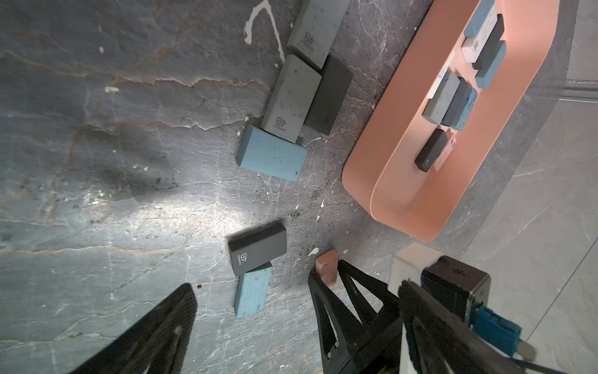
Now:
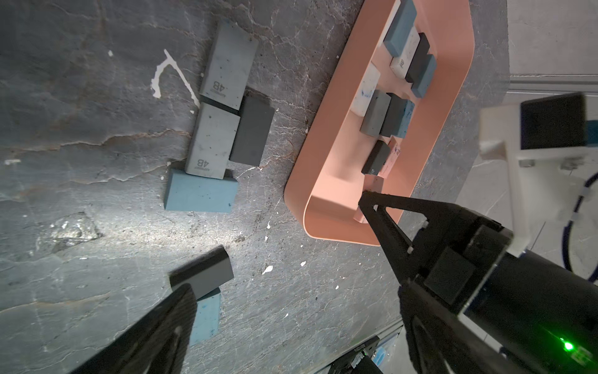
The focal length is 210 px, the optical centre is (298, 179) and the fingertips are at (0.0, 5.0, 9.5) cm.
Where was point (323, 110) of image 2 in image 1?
[395, 84]
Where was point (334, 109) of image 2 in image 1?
[411, 86]
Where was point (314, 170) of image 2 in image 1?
[389, 145]
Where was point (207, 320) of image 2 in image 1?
[256, 293]
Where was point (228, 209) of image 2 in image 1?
[294, 178]
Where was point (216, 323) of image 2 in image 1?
[263, 298]
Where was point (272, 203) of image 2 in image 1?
[330, 180]
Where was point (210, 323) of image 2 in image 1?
[258, 297]
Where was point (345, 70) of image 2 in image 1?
[427, 41]
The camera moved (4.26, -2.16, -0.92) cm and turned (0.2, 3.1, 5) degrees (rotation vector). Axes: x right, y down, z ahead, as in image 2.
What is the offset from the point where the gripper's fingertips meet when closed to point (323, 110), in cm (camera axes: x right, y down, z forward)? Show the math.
In image 1: (395, 84)
Lens distortion: small
Without the rotation = (395, 84) rotated by (-0.2, -3.1, -5) degrees = (373, 80)
Parallax in x = 373 - 323 = 50 px
Pixels from centre = 373 - 298 = 75 px
Depth = (focal length * move right - pixels from centre * move ahead) / parallax = (210 * 4.26 - 75 * (-0.92)) / 50 = (894.6 - (-69)) / 50 = 963.6 / 50 = 19.3 cm
Right of the camera: about 2.3 cm
Down from the camera: about -5.9 cm
Offset = (right, down, depth) - fingertips = (2.3, -5.9, 19.3) - (0.0, 5.0, 9.5) = (2.3, -10.9, 9.8) cm
Between the fingers? no
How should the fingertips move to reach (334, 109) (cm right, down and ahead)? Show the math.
In image 1: (411, 86)
Lens distortion: small
Without the rotation = (411, 86) rotated by (-0.2, -3.1, -5) degrees = (388, 81)
Parallax in x = 388 - 334 = 54 px
Pixels from centre = 388 - 298 = 90 px
Depth = (focal length * move right - pixels from centre * move ahead) / parallax = (210 * 4.26 - 90 * (-0.92)) / 54 = (894.6 - (-82.8)) / 54 = 977.4 / 54 = 18.1 cm
Right of the camera: about 3.2 cm
Down from the camera: about -5.6 cm
Offset = (right, down, depth) - fingertips = (3.2, -5.6, 18.1) - (0.0, 5.0, 9.5) = (3.2, -10.6, 8.6) cm
Between the fingers? no
